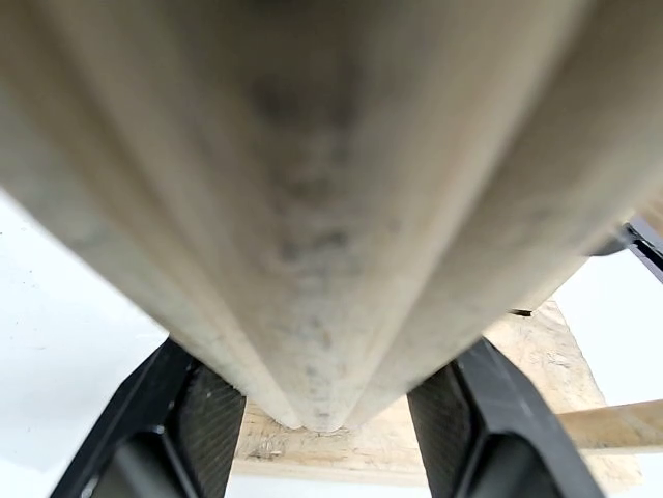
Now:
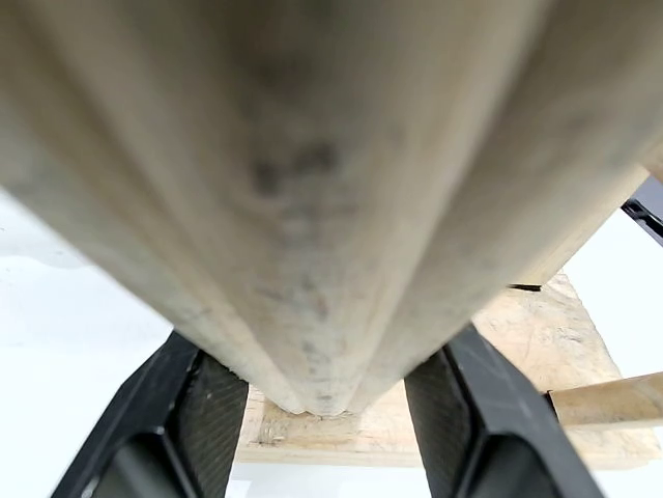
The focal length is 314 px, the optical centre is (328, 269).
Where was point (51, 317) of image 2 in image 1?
[70, 329]
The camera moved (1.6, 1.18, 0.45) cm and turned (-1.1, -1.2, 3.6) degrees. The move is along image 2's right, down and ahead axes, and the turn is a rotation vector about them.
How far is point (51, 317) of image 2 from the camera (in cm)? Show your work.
In image 1: (70, 329)
Lens distortion: small
With the camera's turn undone = (70, 329) rotated by (1.1, 1.2, -3.6) degrees = (86, 337)
Disparity in x = 86 - 51 = 35 px
Pixels from centre = 86 - 328 = -242 px
Depth = (focal length * move right - pixels from centre * move ahead) / disparity = (314 * 1.6 - (-242) * 0.45) / 35 = (502.4 - (-108.9)) / 35 = 611.3 / 35 = 17.5 cm
